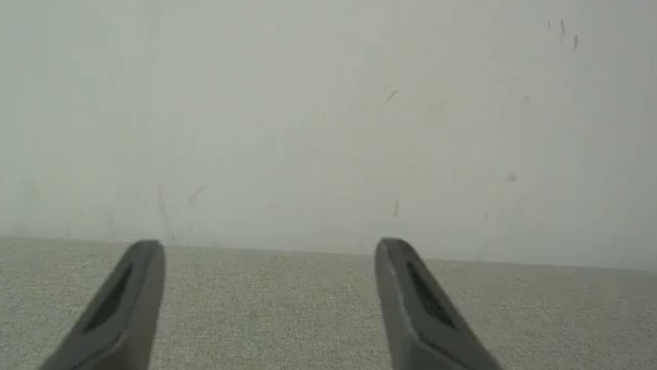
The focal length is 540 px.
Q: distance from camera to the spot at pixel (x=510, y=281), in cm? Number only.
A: 45.1
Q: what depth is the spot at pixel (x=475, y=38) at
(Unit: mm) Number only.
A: 560
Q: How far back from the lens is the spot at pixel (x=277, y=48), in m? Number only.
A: 0.544
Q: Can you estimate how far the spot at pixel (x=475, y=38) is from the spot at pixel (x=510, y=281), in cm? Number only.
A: 25.2
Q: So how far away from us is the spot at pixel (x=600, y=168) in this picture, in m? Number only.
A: 0.641
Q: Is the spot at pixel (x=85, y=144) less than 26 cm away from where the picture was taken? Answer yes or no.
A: No.
